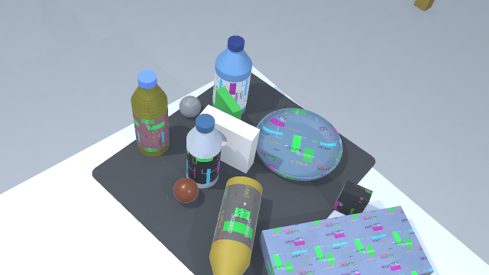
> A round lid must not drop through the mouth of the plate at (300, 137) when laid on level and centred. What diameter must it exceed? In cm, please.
16 centimetres
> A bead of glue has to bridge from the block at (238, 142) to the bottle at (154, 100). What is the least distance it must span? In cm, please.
5 centimetres
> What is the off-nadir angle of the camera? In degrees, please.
39 deg
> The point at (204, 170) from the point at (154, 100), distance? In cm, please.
14 centimetres
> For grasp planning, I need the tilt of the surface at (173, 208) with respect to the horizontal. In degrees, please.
0 deg
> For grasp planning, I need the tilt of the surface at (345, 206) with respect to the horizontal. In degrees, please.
90 deg
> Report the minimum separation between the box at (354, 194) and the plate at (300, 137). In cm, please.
4 centimetres
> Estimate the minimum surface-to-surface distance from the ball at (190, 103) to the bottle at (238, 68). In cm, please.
3 centimetres
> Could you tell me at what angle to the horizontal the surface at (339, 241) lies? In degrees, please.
0 deg
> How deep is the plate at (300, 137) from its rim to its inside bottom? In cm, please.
2 centimetres
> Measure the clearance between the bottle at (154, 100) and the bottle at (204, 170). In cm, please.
6 centimetres
